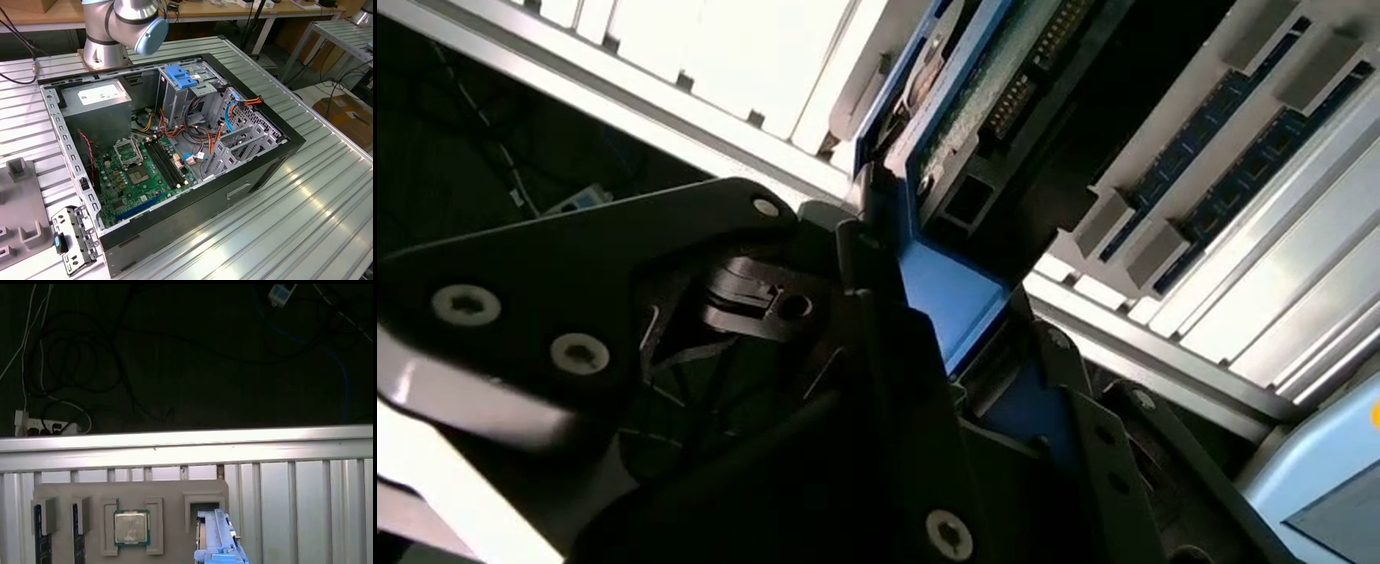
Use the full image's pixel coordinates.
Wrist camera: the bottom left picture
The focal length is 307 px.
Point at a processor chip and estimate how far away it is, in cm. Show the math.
Location: (131, 529)
Opposite edges: (131, 510), (132, 545)
Size in the image = sqrt((132 - 131)^2 + (545 - 510)^2) = 35 px
Actual size: about 3.6 cm
Depth = focal length * actual size / size in the image = 307 * 3.6 / 35 = 31.6 cm
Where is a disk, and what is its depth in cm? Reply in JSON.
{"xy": [219, 560], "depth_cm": 13.5}
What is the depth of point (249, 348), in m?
1.175
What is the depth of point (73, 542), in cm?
29.8
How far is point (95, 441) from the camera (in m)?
0.330
